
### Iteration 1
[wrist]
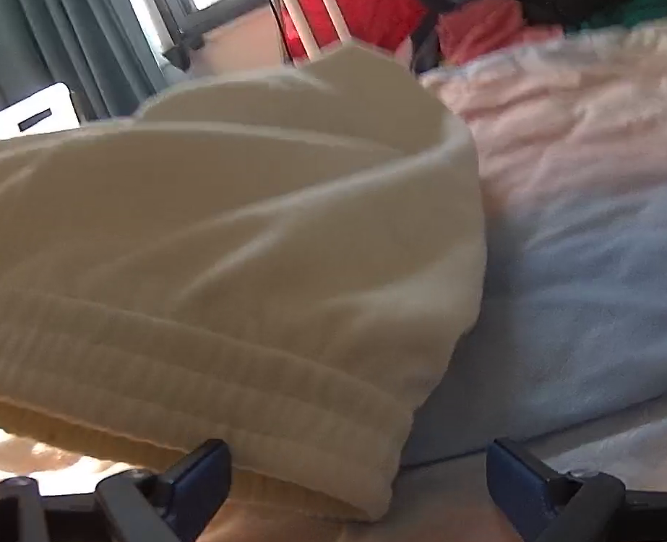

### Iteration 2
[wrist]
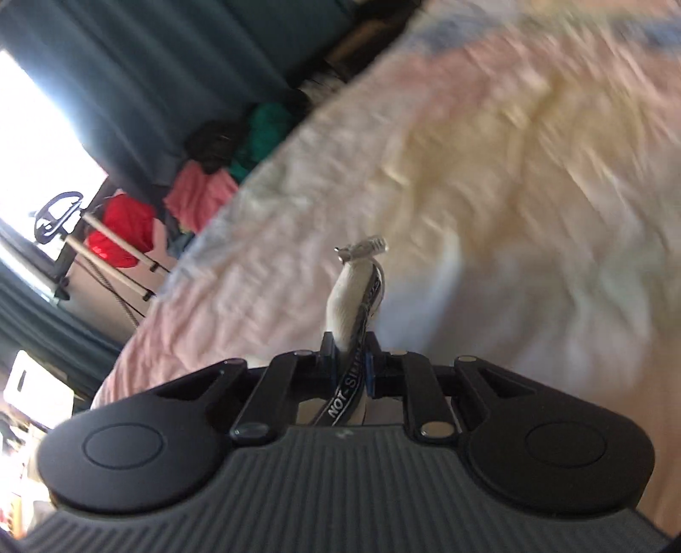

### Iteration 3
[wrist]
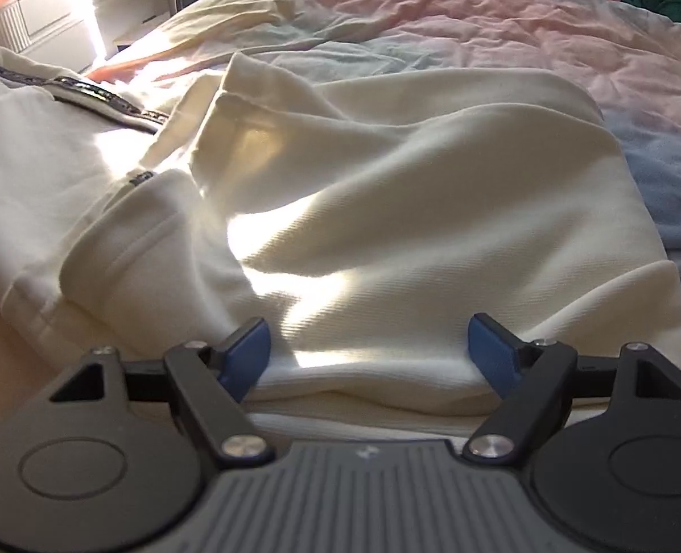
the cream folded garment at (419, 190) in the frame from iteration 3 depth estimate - 0.200 metres
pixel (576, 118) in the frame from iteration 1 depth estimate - 0.402 metres
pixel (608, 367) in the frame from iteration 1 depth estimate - 0.180 metres
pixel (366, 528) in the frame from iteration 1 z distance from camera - 0.164 metres
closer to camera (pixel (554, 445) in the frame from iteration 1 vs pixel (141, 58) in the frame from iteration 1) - pixel (554, 445) in the frame from iteration 1
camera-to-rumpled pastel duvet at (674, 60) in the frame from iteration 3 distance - 0.356 metres
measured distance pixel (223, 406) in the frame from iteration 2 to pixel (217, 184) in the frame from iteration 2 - 1.243 metres
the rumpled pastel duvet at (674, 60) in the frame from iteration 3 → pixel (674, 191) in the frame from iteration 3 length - 0.309 metres
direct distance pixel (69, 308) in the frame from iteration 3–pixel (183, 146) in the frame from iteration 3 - 0.150 metres
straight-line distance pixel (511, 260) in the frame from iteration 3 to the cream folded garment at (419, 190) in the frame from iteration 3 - 0.057 metres
